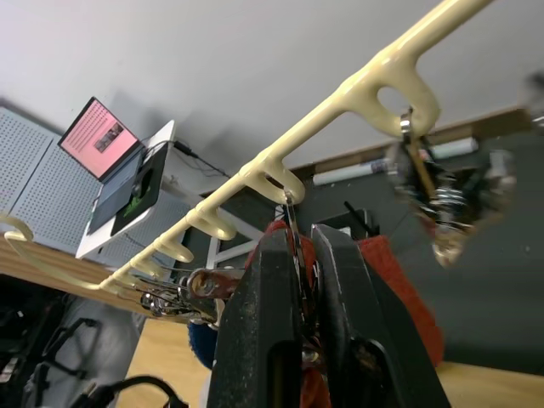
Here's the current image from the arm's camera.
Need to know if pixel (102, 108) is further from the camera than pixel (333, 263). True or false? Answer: True.
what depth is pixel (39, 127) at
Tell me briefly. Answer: The camera sees pixel (39, 127) at a depth of 1.32m.
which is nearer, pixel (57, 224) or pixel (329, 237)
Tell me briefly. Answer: Looking at pixel (57, 224) and pixel (329, 237), what sits nearer the lens is pixel (329, 237).
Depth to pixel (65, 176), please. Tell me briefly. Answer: From where the picture was taken, pixel (65, 176) is about 1.38m away.
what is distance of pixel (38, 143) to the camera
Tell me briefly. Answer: The estimated depth of pixel (38, 143) from the camera is 1.32m.
